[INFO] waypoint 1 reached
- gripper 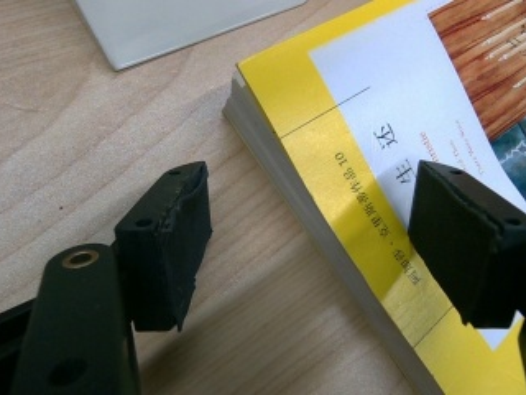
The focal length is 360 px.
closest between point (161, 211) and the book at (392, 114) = Point (161, 211)
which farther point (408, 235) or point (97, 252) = Point (408, 235)
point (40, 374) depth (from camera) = 0.048 m
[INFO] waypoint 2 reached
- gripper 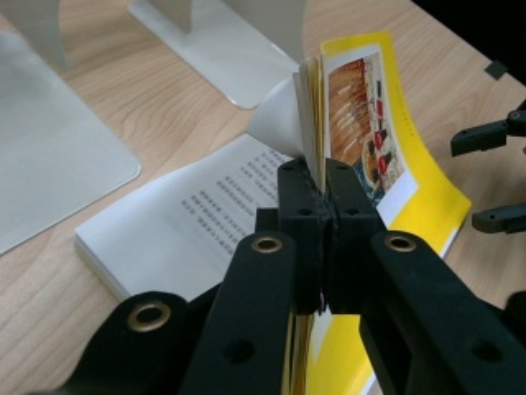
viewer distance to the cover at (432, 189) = 0.253 m
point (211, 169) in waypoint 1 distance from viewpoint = 0.115 m
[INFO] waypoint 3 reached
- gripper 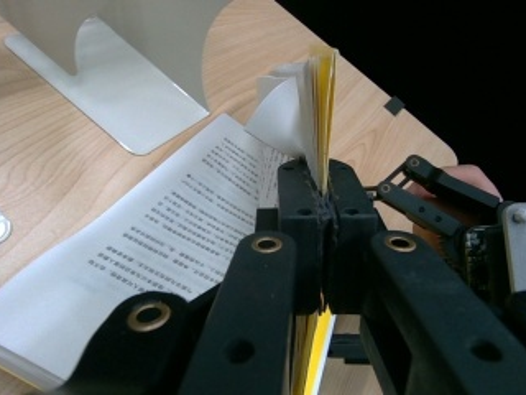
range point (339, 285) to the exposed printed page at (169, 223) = 0.179 m
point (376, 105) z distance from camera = 0.461 m
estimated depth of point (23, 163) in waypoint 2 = 0.197 m
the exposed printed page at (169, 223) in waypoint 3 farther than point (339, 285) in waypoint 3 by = 0.159 m
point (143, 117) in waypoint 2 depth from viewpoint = 0.237 m
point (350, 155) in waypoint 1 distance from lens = 0.102 m
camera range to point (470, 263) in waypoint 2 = 0.253 m
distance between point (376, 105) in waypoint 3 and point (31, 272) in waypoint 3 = 0.411 m
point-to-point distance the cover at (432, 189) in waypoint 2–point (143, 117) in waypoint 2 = 0.208 m
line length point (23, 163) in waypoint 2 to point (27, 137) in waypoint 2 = 0.018 m
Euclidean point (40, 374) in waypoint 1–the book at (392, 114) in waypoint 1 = 0.103 m
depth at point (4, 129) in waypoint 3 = 0.234 m
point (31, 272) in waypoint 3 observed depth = 0.197 m
